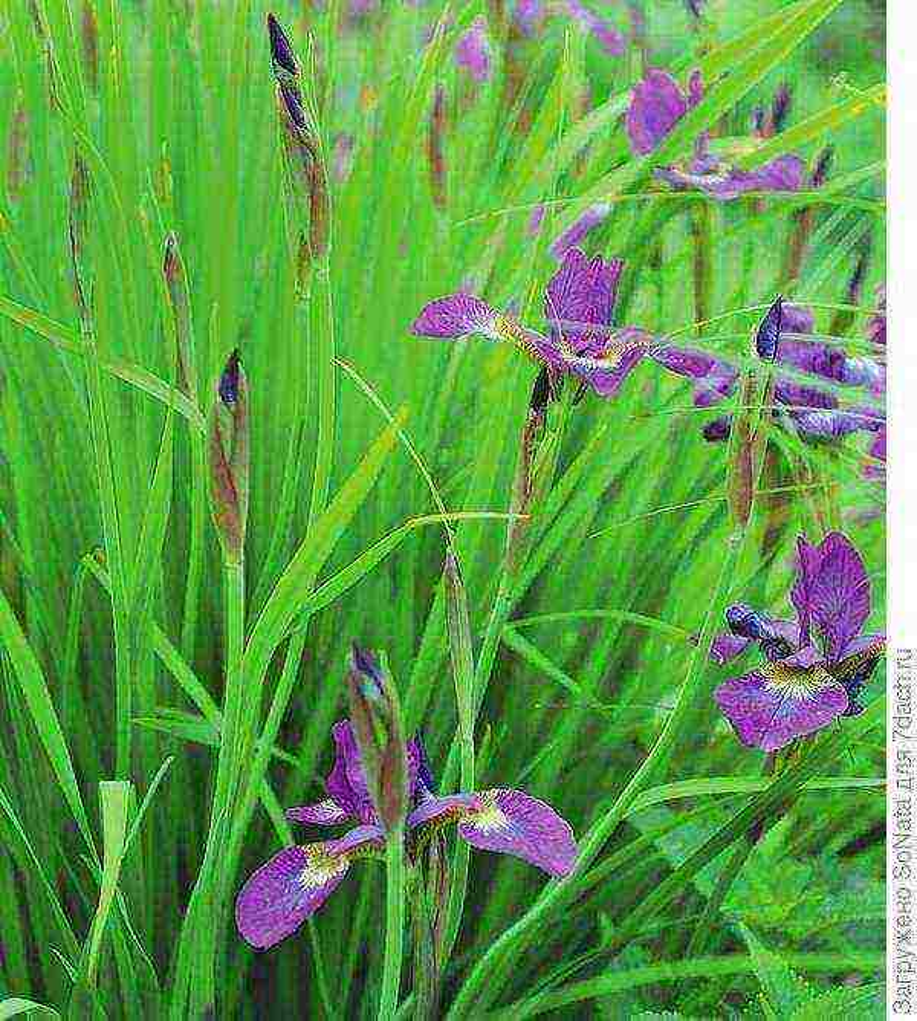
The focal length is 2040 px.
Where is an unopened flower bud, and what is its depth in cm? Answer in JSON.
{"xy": [230, 459], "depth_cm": 48.7}
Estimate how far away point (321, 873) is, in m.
0.532
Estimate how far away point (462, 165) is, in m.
0.725
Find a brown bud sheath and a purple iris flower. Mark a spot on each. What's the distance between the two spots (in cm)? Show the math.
Brown bud sheath: at (301, 152), depth ≈ 49.3 cm
Purple iris flower: at (367, 839), depth ≈ 52.7 cm
Difference across the image ≈ 17.2 cm
Depth difference = 52.7 - 49.3 = 3.4 cm
Straight-line distance = √(difference across the image² + depth difference²) = √(17.2² + 3.4²) = 17.5 cm
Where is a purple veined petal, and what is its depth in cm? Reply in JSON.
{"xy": [781, 700], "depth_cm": 56.7}
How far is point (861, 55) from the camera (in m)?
0.711
